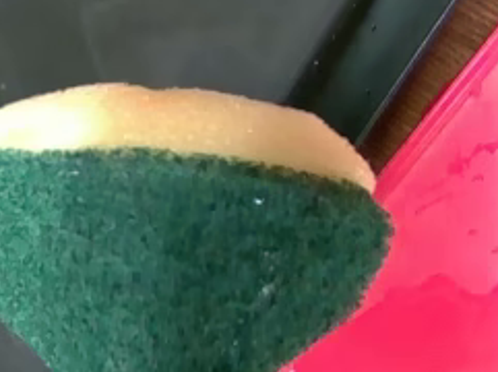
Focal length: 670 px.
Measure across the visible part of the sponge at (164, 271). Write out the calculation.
True size: about 4.4 cm
Edges: (38, 353), (354, 149)
Size in pixels = sqrt((354 - 38)^2 + (353 - 149)^2) = 376 px
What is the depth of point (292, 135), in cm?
7.6
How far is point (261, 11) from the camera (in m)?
0.180
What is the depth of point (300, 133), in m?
0.077
